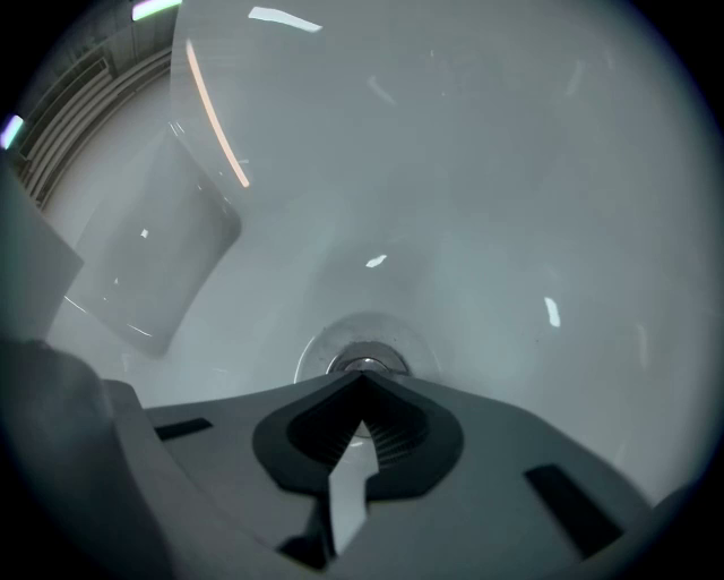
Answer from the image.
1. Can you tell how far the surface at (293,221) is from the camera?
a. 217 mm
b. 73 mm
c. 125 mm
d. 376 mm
d
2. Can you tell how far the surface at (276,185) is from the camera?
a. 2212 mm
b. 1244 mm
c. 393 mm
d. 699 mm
c
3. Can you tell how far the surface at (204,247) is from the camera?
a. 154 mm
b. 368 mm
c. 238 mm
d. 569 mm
b
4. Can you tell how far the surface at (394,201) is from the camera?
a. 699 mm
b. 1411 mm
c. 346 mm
c
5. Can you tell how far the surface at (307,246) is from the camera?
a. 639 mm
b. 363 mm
b
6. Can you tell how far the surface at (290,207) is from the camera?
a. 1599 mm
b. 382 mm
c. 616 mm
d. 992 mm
b
